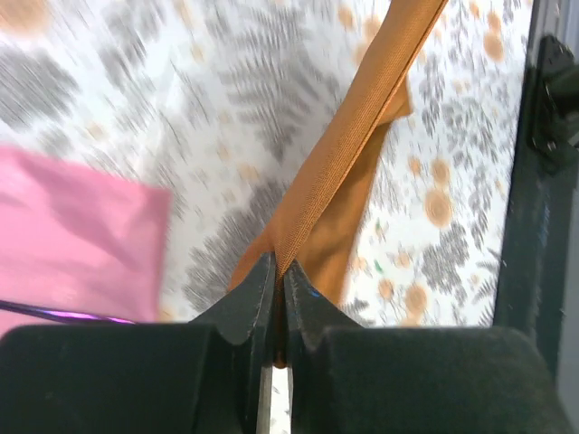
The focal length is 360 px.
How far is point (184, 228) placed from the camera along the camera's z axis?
275 millimetres

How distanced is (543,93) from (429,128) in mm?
235

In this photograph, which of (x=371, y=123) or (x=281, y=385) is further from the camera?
(x=281, y=385)

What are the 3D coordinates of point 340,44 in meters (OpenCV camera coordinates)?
(0.060, -0.181, 0.364)

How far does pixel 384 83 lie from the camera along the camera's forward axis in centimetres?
14.1

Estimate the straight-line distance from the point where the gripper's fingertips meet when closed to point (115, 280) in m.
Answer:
0.149

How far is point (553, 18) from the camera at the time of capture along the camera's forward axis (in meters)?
0.548

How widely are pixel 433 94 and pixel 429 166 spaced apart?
91 mm

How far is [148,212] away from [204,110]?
0.101 metres

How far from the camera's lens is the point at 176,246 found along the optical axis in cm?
27.1

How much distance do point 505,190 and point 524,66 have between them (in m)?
0.199

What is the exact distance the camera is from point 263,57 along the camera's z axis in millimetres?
325

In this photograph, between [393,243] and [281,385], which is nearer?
[281,385]

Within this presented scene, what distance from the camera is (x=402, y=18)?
0.154m

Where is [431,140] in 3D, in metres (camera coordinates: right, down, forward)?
(0.169, -0.090, 0.400)

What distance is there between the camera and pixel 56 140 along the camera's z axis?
24.7 cm

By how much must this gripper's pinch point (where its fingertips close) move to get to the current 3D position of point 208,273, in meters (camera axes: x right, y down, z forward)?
(-0.056, 0.024, 0.129)

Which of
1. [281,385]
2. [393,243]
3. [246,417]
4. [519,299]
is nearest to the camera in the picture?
[246,417]

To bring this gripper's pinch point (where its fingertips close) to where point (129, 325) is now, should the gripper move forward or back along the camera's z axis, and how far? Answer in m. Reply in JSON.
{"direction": "back", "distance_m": 0.116}

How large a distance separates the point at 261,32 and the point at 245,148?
0.117m

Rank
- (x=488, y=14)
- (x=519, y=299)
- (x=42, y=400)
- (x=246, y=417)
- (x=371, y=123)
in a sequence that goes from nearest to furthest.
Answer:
(x=42, y=400), (x=246, y=417), (x=371, y=123), (x=519, y=299), (x=488, y=14)

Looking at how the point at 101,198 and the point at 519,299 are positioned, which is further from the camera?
the point at 519,299

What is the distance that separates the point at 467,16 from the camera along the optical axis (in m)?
0.459

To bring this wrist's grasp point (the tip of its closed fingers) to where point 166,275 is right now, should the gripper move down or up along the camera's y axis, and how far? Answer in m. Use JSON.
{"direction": "down", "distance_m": 0.023}

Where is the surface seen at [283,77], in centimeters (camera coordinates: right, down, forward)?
(0.1, -13.4, 33.1)

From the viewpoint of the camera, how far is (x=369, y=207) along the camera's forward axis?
1.150ft

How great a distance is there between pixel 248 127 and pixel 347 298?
17.9 centimetres
